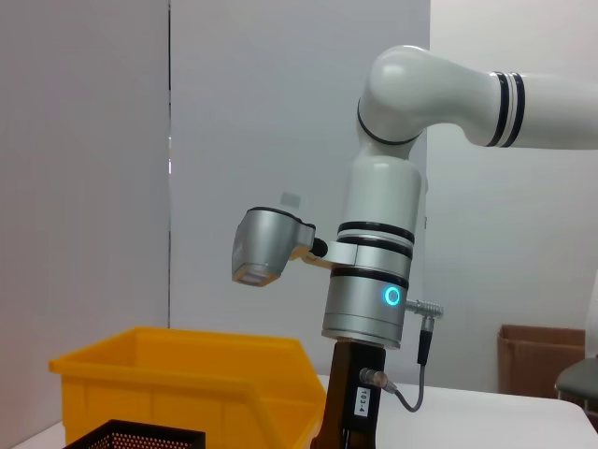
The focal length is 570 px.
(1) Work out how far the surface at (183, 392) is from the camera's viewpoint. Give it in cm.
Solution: 45.5
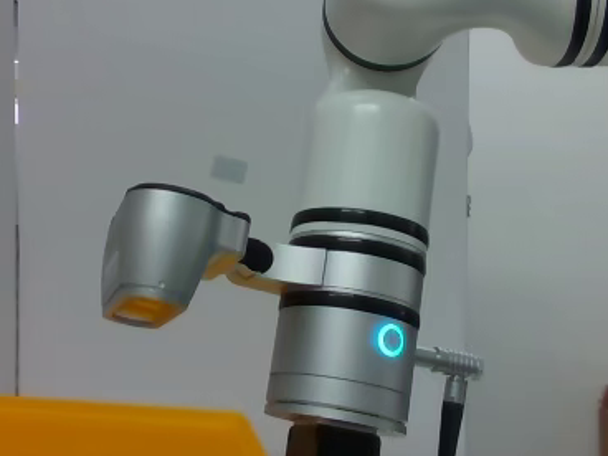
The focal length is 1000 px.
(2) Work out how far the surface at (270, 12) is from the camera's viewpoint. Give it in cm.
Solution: 85.8
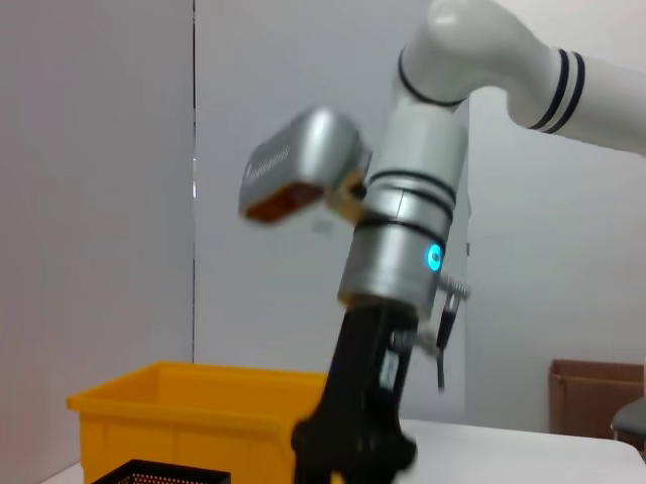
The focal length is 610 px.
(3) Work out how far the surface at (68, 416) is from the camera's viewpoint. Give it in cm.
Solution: 66.4
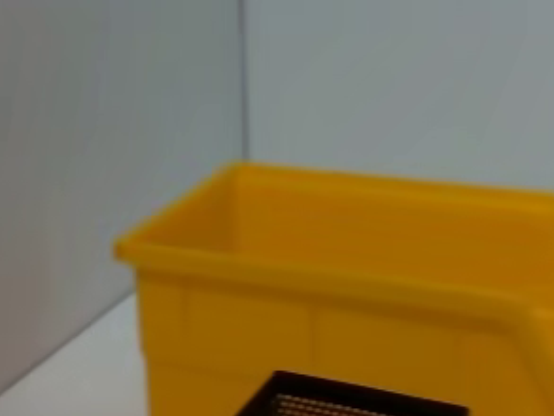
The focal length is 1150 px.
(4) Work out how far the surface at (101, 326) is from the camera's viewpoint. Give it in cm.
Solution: 72.7
